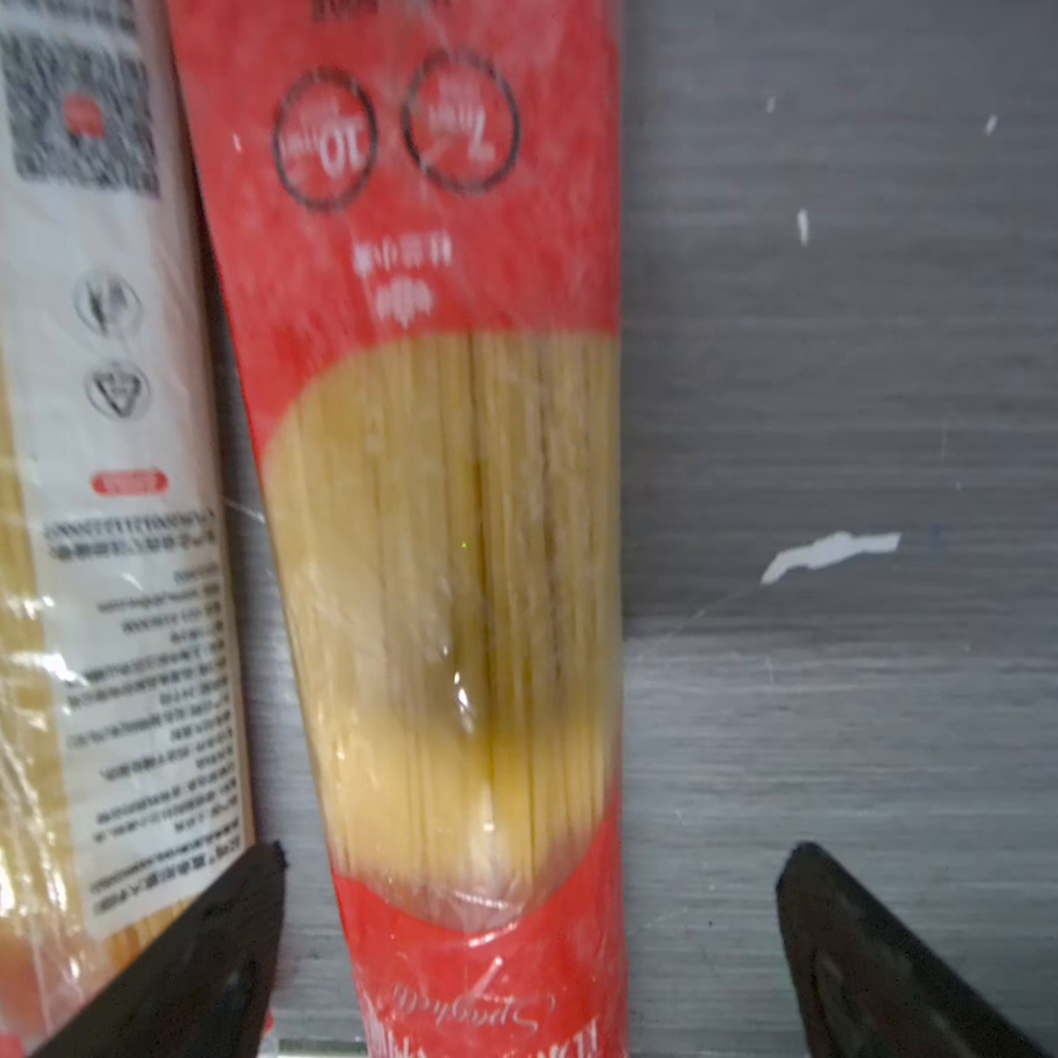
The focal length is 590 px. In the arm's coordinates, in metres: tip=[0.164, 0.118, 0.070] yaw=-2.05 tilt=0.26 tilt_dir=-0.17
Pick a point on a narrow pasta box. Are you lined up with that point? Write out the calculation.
Narrow pasta box: at (406, 148)
Going straight down, the gripper lands at: (542, 753)
Offset right in the picture ≈ -0.024 m
Offset up in the picture ≈ 0.108 m
Picture right, in the arm's axes = (cos(yaw), sin(yaw)) = (cos(-2.05), sin(-2.05)) = (-0.461, -0.887)
Picture up, in the arm's axes = (-sin(yaw), cos(yaw)) = (0.887, -0.461)
Move = offset right × picture right + offset up × picture up = -0.024 × (-0.461, -0.887) + 0.108 × (0.887, -0.461) = (0.107, -0.028) m
Goal = tip + move = (0.164, 0.118) + (0.107, -0.028) = (0.271, 0.090) m
Distance to move = √(0.107² + (-0.028)²) = 0.111 m
Lined up (within 0.02 m)? 0.111 ≥ 0.02, so no
